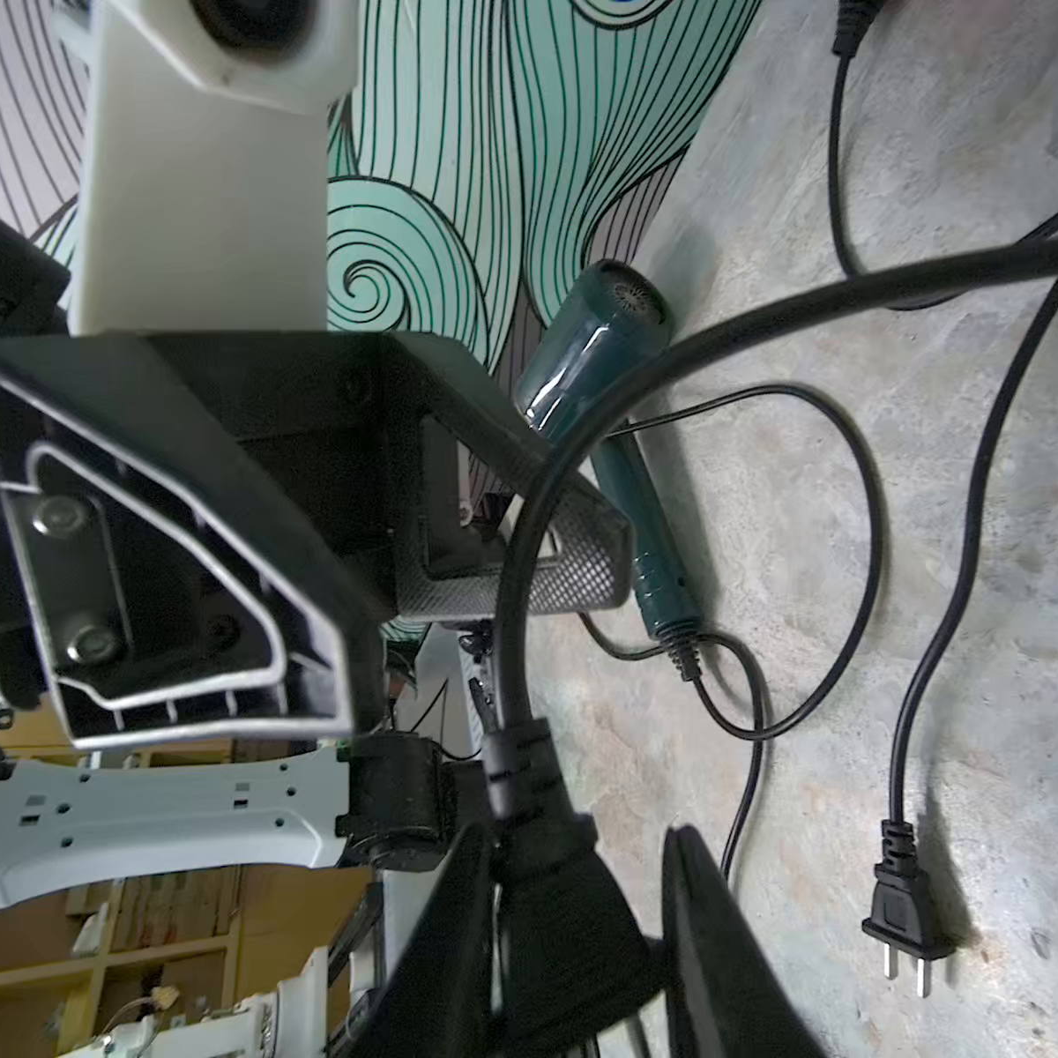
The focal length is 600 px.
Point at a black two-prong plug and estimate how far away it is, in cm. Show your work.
Position in the image: (903, 927)
Endpoints: (861, 924), (931, 899)
Apparent size = √((931 − 861)² + (924 − 899)²) = 74 px
Actual size ≈ 2.8 cm
Depth = focal length × actual size ÷ apparent size = 600 × 2.8 ÷ 74 = 22.7 cm
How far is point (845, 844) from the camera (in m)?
0.256
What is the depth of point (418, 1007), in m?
0.064
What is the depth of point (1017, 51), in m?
0.237
